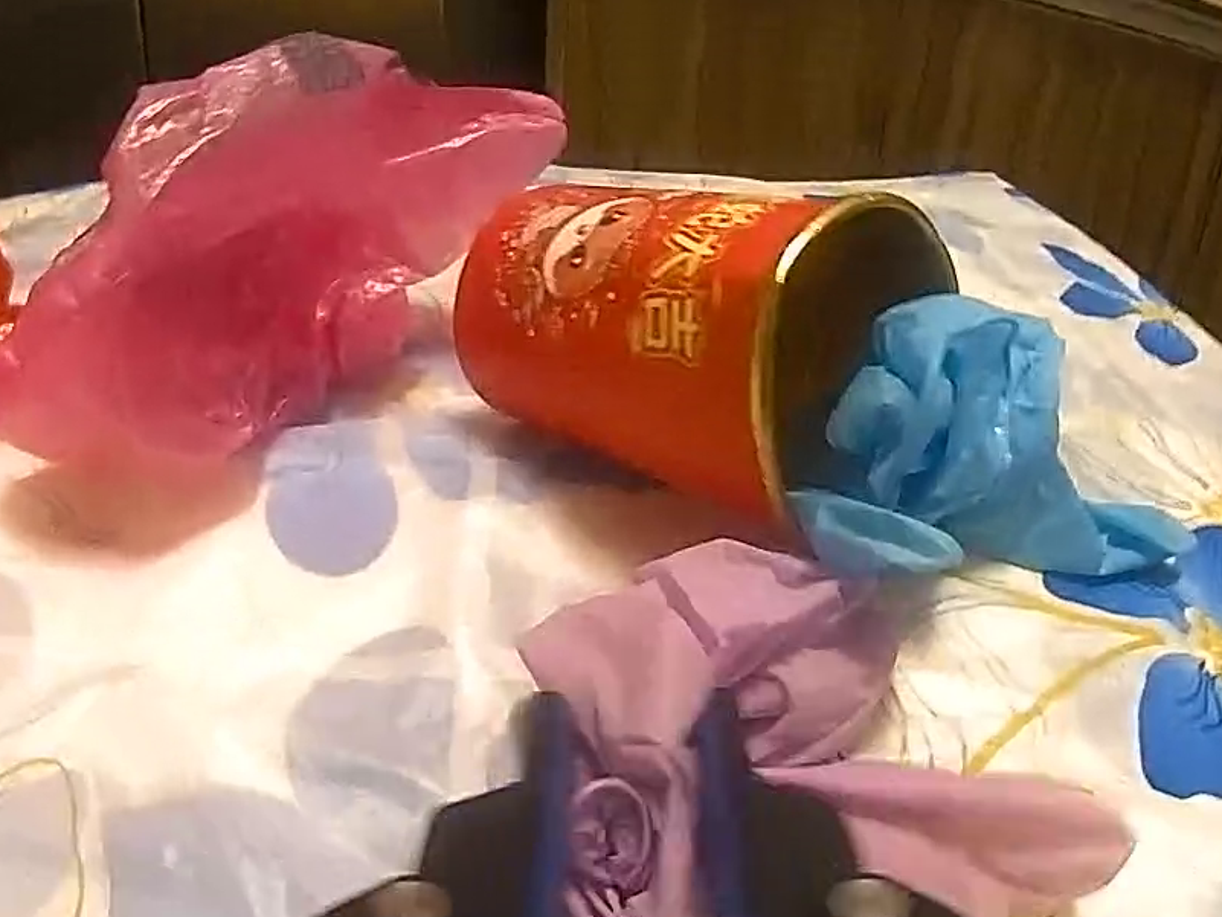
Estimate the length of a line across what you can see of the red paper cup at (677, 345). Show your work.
Actual size ≈ 5.0 cm
Edges: (626, 463), (744, 195)
Size in pixels = √((744 - 626)² + (463 - 195)²) = 293 px
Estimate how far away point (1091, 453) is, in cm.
23.0
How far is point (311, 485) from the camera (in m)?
0.19
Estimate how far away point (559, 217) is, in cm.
17.1
